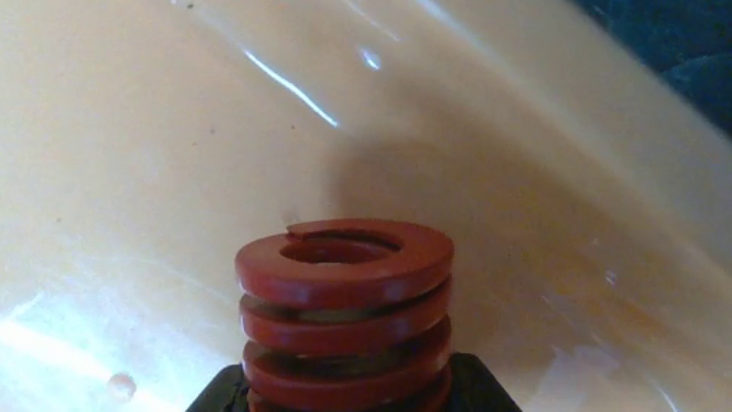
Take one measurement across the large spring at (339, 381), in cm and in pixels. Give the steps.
Actual size ≈ 2.8 cm
Endpoints: (249, 381), (449, 381)
Size in the image = 449 - 249 = 200 px
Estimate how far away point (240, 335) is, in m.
0.10
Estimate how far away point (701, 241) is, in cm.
9.7
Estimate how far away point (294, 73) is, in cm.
9.3
